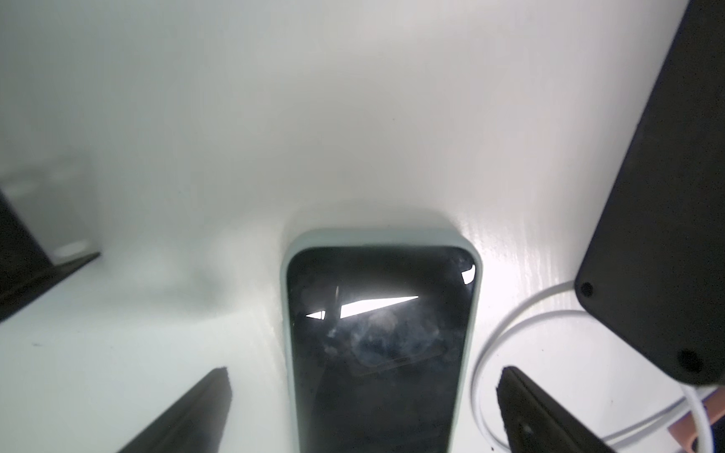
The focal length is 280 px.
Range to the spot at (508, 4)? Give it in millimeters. 84 mm, roughly.
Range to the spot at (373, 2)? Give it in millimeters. 81 mm, roughly.
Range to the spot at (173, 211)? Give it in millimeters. 98 mm, roughly.
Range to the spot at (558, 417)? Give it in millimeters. 71 mm, roughly.
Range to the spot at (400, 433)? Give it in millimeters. 129 mm, roughly.
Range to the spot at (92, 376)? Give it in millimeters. 119 mm, roughly.
